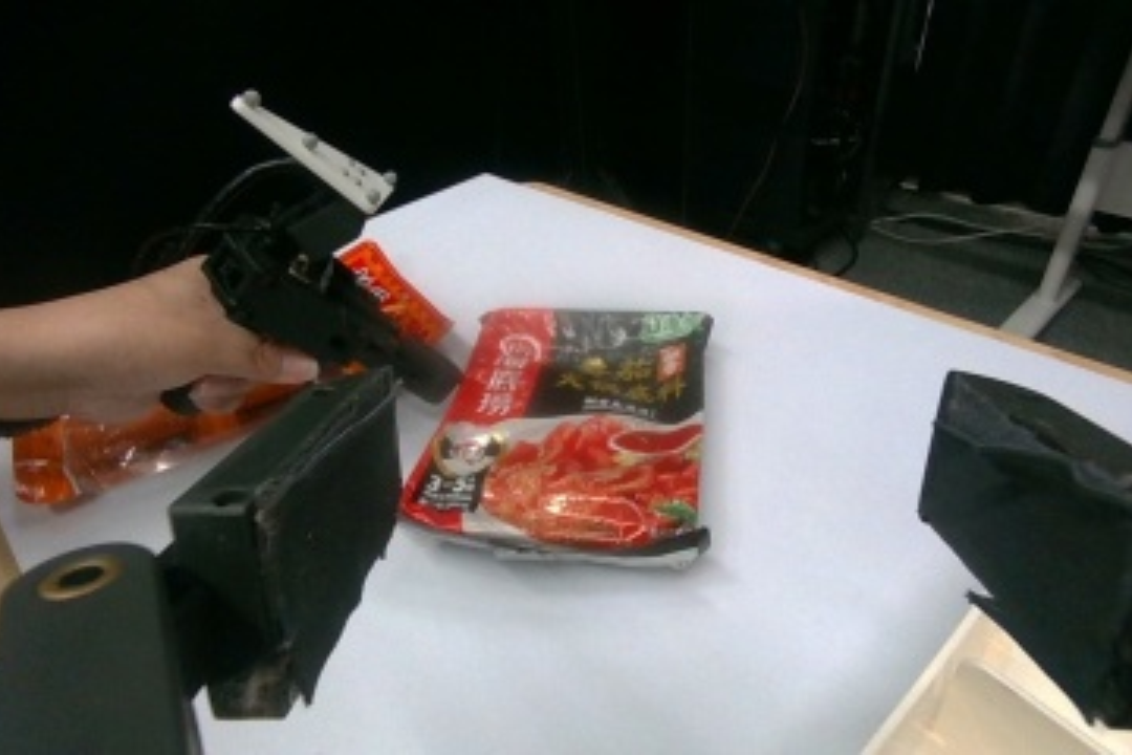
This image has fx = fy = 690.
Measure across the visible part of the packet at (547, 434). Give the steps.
Physical size: about 13.8 cm
Opposite edges: (437, 432), (701, 439)
Apparent size = sqrt((701 - 437)^2 + (439 - 432)^2) = 264 px
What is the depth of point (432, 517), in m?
0.307
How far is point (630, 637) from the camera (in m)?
0.291
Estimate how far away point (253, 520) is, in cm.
6.2
